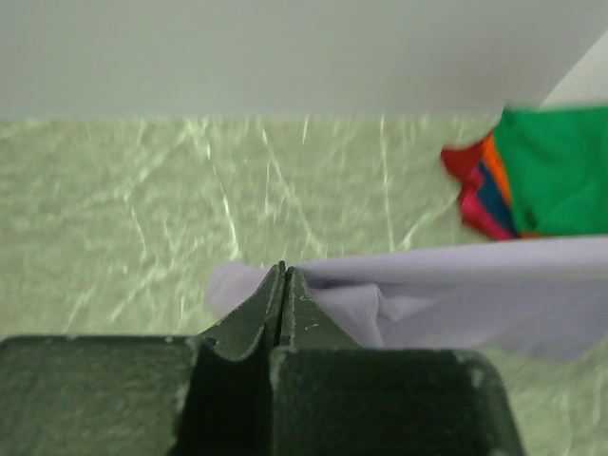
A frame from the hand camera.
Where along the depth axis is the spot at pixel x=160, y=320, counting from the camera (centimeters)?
approx. 45.7 centimeters
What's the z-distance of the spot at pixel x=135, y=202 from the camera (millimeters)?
approx. 533 millimeters
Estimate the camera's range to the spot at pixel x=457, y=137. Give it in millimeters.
approx. 731 millimeters
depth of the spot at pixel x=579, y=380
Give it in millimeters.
approx. 516 millimeters
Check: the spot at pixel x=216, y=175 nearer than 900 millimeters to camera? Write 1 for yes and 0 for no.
1
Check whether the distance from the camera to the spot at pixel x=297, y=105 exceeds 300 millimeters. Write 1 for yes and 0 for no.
1
